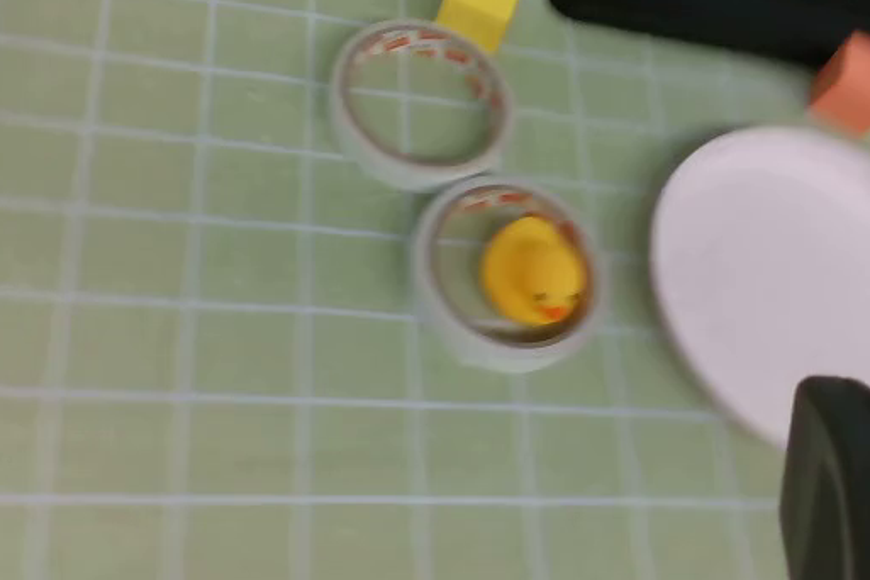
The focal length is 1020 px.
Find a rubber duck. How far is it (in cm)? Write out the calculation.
Position in the image: (533, 268)
Endpoints: (494, 236), (570, 311)
Apparent span = √((570 − 494)² + (311 − 236)²) = 107 px
True span ≈ 4.9 cm
Distance from the camera = focal length × true span / apparent span = 1020 × 4.9 / 107 = 46.7 cm
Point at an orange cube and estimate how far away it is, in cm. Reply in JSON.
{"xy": [857, 90], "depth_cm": 57.3}
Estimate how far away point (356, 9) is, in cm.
54.2
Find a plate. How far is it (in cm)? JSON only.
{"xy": [801, 263], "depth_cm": 54.0}
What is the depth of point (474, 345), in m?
0.450
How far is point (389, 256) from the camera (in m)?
0.474
